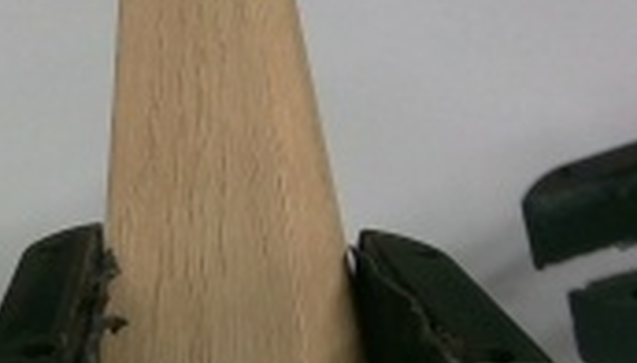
Q1. What's the distance from my viewpoint to the spot at 472,194? (in inches)
A1. 12 inches

Q2. More than 20 inches between the camera and the spot at 61,61?
A2. no

Q3. Which has more distance from the camera: the spot at 598,261 or the spot at 183,238?
A3. the spot at 598,261

Q4. How far away from the viewer does the spot at 205,294 sit? (in inches)
A4. 3 inches

Q5. Please determine whether the spot at 468,246 is closer to the camera than the spot at 187,342.
A5. no

